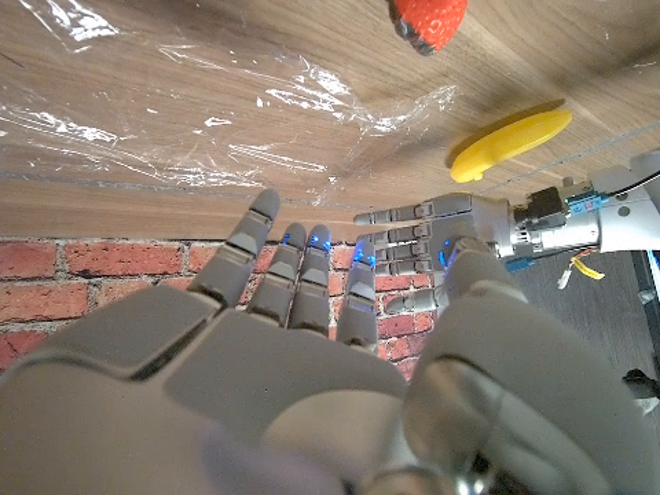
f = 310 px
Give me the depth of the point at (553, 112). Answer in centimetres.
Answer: About 34.0 centimeters.
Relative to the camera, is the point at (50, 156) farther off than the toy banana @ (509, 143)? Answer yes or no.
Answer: No.
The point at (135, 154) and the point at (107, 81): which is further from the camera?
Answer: The point at (135, 154).
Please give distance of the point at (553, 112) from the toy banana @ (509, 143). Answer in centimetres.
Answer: About 5.0 centimeters.
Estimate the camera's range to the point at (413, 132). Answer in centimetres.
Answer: About 35.5 centimeters.
